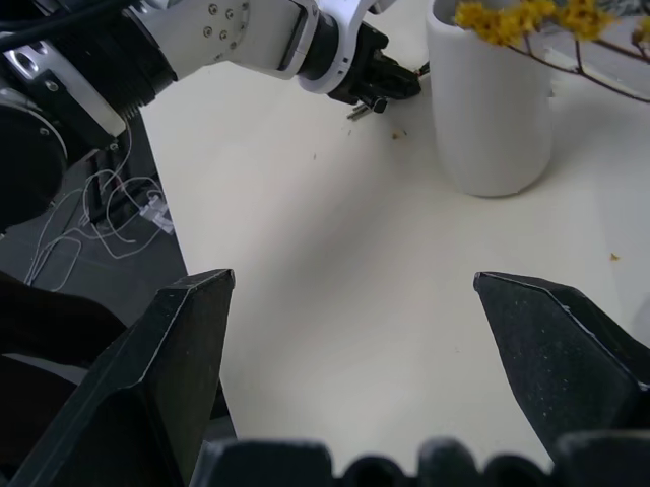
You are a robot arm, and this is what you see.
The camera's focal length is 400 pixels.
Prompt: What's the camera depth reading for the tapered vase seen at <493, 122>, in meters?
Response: 0.255

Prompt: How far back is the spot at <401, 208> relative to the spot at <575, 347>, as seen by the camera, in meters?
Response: 0.271

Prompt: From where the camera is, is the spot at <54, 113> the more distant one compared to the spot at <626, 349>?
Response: yes

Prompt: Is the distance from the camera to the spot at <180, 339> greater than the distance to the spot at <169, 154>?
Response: no

